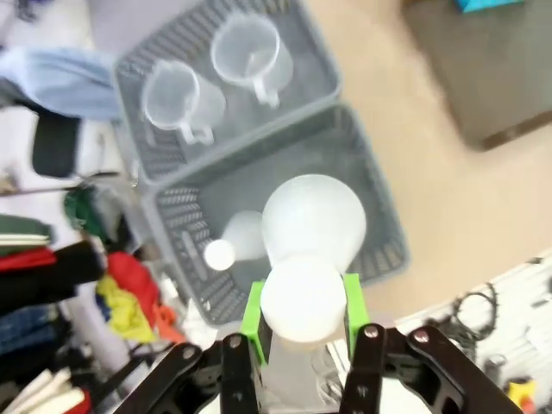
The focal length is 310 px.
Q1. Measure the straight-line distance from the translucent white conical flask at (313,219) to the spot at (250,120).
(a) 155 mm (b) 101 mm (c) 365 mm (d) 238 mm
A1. c

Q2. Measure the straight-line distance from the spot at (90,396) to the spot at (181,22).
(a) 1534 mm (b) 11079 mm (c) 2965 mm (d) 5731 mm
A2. a

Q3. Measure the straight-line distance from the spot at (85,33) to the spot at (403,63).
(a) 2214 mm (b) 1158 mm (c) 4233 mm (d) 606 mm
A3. a

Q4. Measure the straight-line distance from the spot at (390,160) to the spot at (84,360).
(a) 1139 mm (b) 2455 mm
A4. b

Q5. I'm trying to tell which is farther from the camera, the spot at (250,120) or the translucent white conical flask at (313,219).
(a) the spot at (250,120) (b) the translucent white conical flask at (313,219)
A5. a

